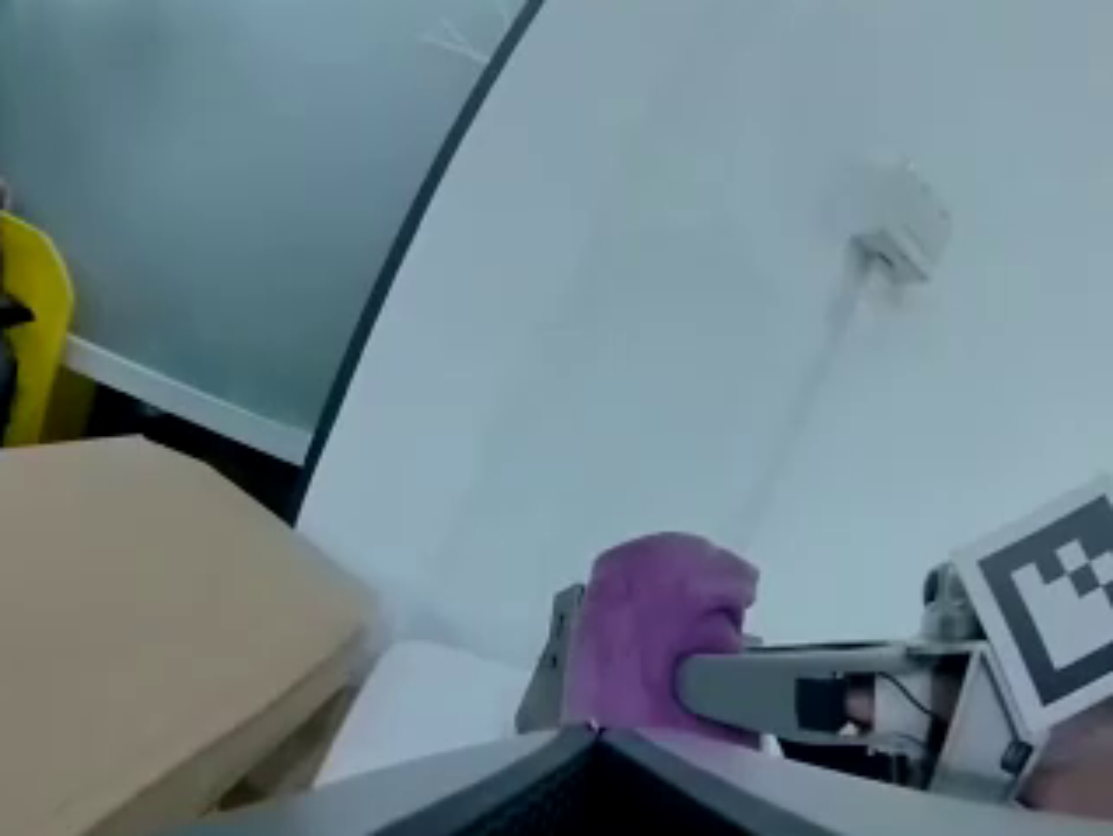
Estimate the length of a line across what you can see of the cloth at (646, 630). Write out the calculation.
Real size ≈ 8.0 cm
Endpoints: (576, 622), (743, 642)
Apparent size = √((743 - 576)² + (642 - 622)²) = 168 px
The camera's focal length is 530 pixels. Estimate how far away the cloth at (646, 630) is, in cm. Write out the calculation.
Depth = focal length × real size / apparent size = 530 × 8.0 / 168 = 25.2 cm
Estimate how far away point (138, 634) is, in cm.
17.1
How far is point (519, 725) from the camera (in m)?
0.324
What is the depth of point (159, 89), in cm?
46.3
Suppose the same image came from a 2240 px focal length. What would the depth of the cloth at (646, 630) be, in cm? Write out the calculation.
Depth = focal length × real size / apparent size = 2240 × 8.0 / 168 = 106.7 cm
